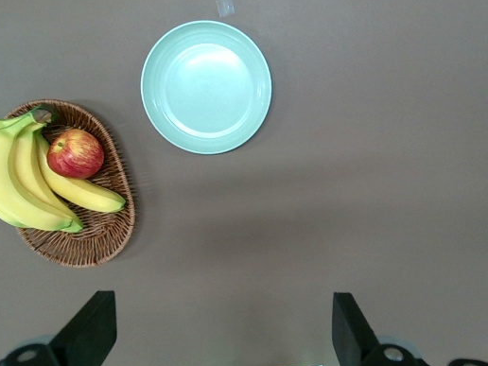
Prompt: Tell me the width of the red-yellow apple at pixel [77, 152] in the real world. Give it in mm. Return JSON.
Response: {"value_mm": 73}

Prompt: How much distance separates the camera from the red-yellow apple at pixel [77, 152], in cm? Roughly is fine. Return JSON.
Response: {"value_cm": 52}

